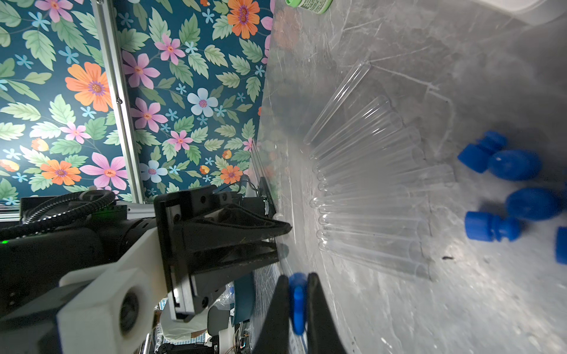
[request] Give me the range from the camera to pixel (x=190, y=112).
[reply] It's about 660 mm away.
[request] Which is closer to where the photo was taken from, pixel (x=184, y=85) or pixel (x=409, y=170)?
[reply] Pixel (x=409, y=170), it seems.
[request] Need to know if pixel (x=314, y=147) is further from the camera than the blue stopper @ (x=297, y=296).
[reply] Yes
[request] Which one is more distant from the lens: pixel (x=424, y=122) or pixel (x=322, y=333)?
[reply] That would be pixel (x=424, y=122).
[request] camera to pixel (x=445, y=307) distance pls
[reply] I'd estimate 136 mm.
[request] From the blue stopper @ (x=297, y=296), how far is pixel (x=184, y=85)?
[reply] The distance is about 699 mm.
